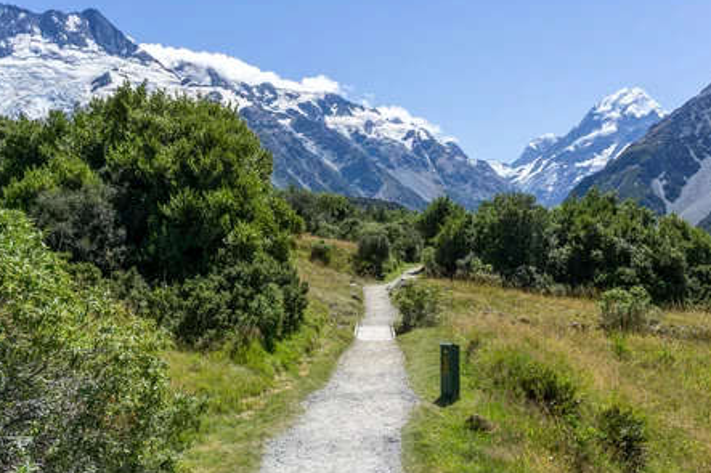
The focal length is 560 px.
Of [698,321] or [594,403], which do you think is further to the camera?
[698,321]

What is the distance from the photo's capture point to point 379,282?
1783 inches

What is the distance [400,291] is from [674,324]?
15.4 metres

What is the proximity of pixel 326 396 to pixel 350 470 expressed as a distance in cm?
502

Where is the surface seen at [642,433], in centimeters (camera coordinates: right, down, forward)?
(586, 403, 1152)

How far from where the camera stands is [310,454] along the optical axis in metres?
10.2

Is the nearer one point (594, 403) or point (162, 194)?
point (594, 403)

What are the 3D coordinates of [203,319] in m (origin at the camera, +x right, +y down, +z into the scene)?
(-4.69, 2.57, 17.29)

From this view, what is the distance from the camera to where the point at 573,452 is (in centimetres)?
1065

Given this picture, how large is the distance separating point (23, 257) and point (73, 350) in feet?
4.09

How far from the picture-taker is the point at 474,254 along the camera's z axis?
44503 millimetres

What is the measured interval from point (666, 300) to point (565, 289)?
26.0ft

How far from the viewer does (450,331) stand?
20397 mm

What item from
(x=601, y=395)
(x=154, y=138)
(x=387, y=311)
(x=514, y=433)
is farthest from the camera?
(x=387, y=311)

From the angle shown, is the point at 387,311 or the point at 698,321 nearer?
the point at 698,321

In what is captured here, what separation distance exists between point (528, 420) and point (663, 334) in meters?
11.8

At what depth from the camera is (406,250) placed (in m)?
67.4

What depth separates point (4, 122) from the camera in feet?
195

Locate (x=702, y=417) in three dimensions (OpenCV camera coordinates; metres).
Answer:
(8.43, 4.41, 13.71)

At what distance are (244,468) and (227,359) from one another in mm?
6126

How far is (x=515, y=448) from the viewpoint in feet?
34.0

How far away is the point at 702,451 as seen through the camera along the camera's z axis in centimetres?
1192

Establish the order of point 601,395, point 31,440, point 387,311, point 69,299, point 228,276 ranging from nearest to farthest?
point 31,440 < point 69,299 < point 601,395 < point 228,276 < point 387,311
